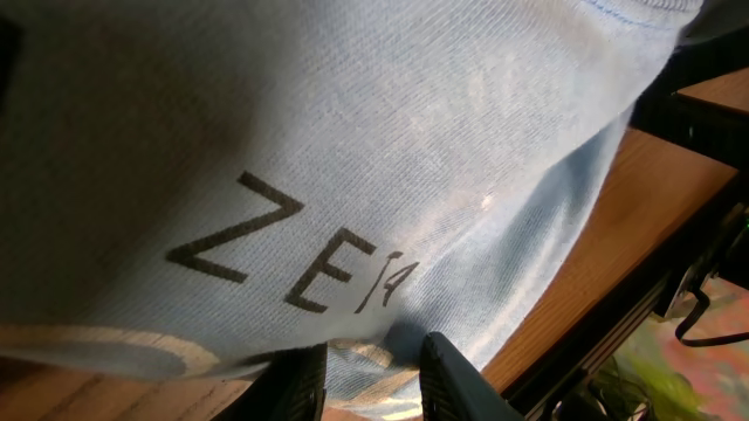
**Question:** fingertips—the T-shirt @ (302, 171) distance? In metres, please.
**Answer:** Looks like 0.051 m.

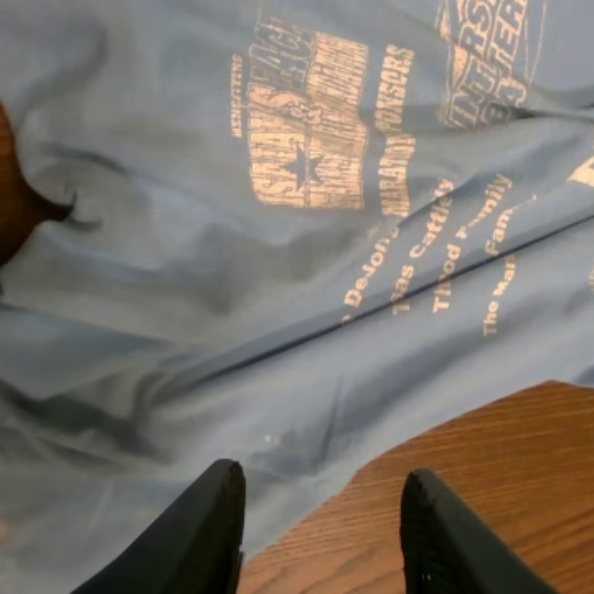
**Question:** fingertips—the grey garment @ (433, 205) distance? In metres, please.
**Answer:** Looks like 0.182 m.

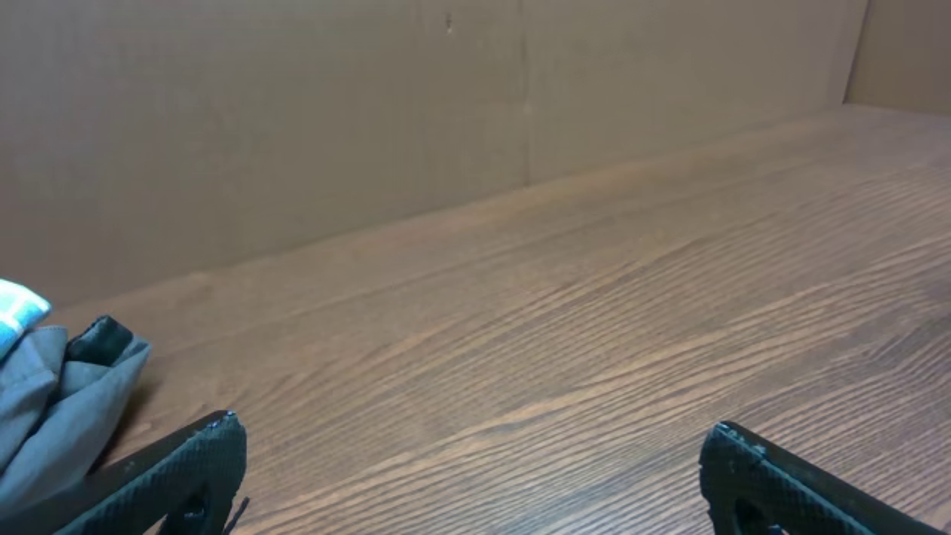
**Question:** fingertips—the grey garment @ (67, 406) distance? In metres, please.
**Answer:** Looks like 0.336 m.

